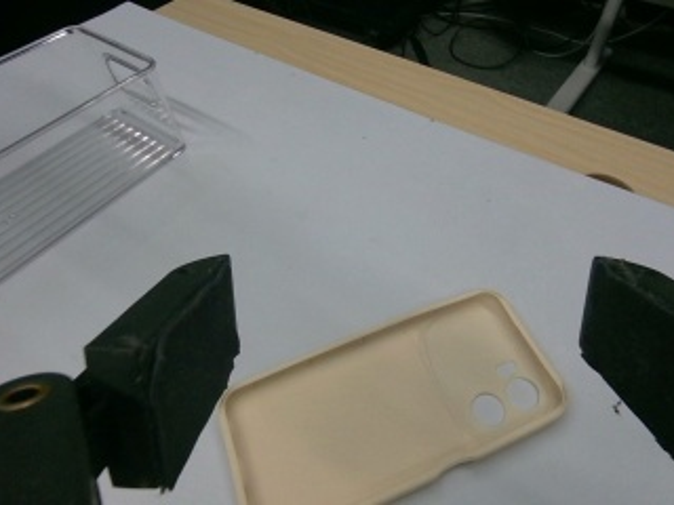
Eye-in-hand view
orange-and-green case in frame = No
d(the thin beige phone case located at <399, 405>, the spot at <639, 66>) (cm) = 173
